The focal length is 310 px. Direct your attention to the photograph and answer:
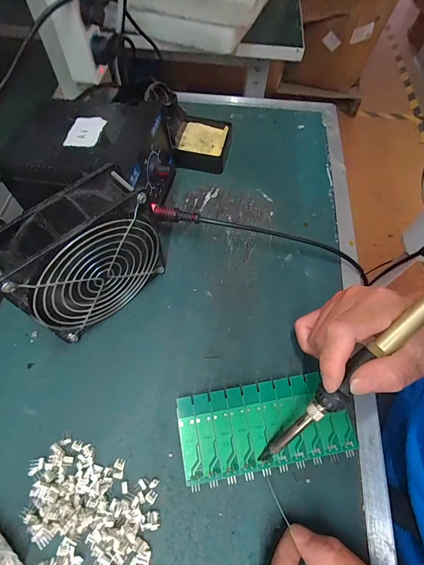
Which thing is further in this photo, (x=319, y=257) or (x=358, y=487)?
(x=319, y=257)

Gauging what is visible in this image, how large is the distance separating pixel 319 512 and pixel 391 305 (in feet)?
0.54

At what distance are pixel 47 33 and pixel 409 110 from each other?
207.6 cm

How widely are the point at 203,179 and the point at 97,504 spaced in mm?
345

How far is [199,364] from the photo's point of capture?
281 mm

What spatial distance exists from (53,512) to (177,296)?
19.5 centimetres

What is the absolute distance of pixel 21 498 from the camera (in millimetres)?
227

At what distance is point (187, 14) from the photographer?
1.606 ft

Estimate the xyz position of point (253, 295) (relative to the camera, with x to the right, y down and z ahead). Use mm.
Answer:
(43, 13, 318)

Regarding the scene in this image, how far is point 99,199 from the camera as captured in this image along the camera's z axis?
8.99 inches

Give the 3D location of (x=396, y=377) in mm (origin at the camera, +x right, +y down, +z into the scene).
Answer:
(118, 61, 195)

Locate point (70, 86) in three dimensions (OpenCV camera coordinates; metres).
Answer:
(-0.198, -0.273, 0.426)

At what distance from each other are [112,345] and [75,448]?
0.09 metres

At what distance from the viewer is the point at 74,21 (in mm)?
352

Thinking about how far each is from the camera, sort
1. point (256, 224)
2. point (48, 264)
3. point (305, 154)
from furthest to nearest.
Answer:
point (305, 154) → point (256, 224) → point (48, 264)

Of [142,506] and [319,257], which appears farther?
[319,257]

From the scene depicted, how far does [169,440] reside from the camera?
9.87 inches

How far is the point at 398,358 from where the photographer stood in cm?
20.2

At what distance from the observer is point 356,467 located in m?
0.24

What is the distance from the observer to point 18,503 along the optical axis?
0.737 ft

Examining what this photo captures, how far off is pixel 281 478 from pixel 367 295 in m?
0.16

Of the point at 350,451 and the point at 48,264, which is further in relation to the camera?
the point at 350,451

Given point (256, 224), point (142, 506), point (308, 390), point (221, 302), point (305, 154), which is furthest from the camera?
point (305, 154)
